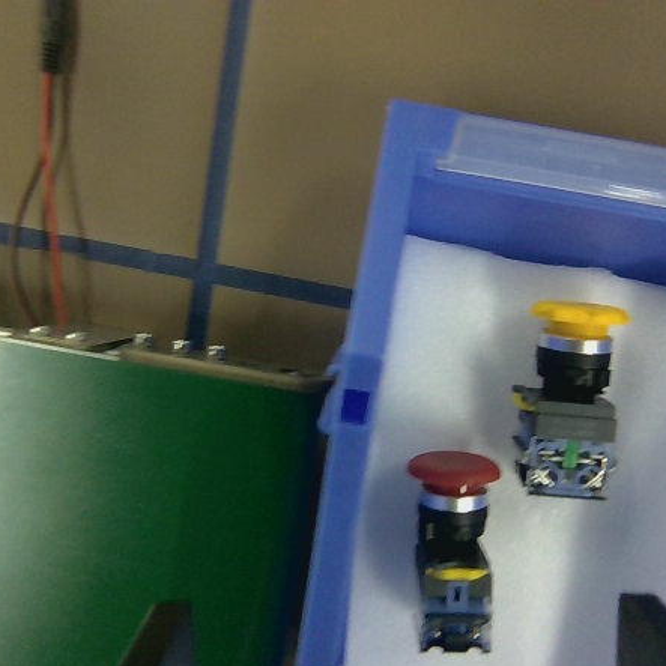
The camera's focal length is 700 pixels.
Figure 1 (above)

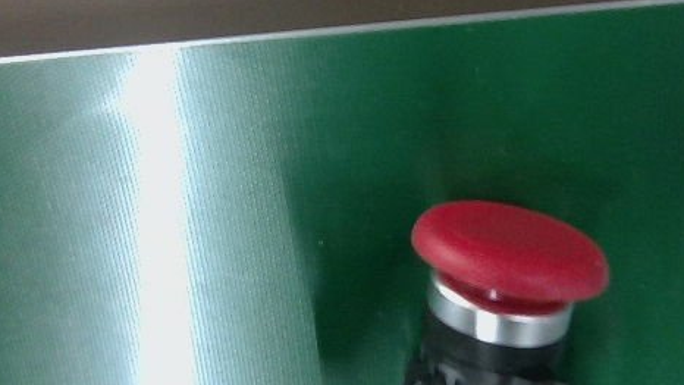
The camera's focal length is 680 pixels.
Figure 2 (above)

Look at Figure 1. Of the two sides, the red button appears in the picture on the right.
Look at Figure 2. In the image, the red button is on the right.
